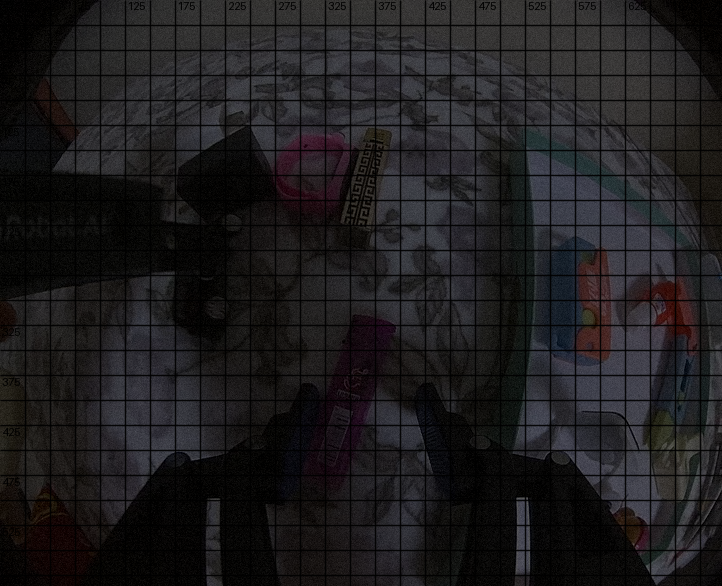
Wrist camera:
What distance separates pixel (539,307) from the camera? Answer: Roughly 0.131 m.
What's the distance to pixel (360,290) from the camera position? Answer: Roughly 0.137 m.
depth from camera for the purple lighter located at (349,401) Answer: Roughly 0.112 m.
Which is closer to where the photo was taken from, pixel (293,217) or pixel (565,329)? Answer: Pixel (565,329).
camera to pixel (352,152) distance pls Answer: Roughly 0.141 m.
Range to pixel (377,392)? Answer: Roughly 0.124 m.
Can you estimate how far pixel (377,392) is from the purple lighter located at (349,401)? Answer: Roughly 0.017 m.
